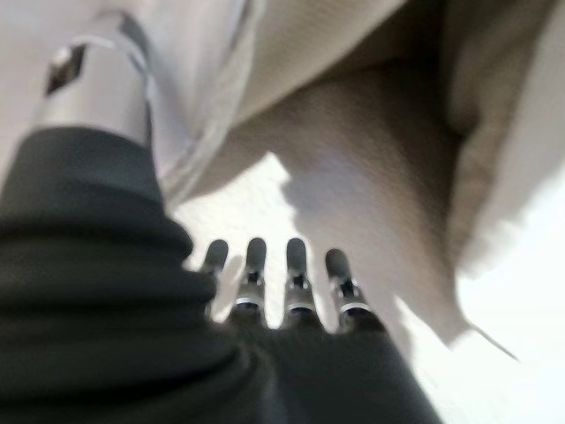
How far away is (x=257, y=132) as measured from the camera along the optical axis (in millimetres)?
248

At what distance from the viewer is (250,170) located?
9.33 inches

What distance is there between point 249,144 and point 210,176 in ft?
0.15

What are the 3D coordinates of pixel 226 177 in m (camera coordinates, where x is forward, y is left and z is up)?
(0.230, 0.032, 0.014)

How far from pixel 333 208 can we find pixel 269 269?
0.08 m

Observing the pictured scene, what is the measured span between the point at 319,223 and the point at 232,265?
82 millimetres

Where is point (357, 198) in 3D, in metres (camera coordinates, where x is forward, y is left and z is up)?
(0.252, -0.084, -0.004)

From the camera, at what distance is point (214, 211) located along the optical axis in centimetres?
22.1

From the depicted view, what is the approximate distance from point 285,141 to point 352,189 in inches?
2.95

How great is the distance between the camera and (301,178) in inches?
9.70

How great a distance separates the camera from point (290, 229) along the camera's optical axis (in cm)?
23.3

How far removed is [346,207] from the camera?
0.814ft

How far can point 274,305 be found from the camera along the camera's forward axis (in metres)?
0.21

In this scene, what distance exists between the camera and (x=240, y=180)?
23.2 centimetres

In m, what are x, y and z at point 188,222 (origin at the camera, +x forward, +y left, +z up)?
(0.214, 0.059, -0.022)

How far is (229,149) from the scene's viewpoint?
236 millimetres
